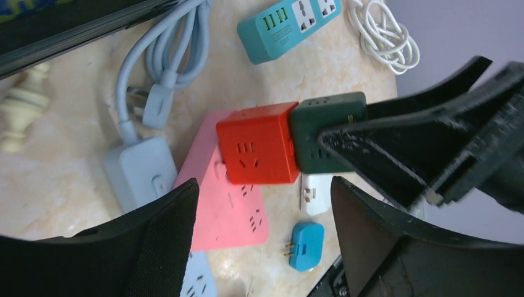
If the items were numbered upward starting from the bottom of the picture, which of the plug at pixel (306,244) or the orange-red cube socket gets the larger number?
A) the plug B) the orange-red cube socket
B) the orange-red cube socket
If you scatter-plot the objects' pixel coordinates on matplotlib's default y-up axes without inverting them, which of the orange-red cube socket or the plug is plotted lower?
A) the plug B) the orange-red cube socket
B) the orange-red cube socket
